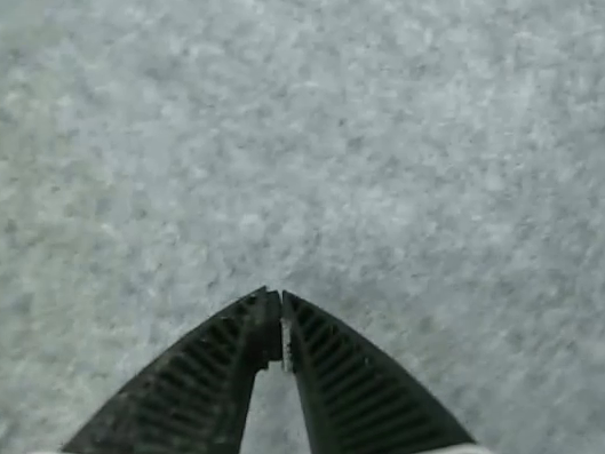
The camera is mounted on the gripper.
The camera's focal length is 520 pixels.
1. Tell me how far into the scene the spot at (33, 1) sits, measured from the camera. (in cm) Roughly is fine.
13 centimetres
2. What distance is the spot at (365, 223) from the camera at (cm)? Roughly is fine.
14 centimetres
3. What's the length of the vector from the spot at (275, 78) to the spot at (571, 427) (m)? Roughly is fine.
0.12 metres
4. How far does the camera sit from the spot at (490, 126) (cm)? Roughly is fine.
14 centimetres
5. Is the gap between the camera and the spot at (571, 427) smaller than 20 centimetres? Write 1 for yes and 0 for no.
1
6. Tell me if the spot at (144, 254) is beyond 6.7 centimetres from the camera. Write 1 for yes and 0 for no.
1
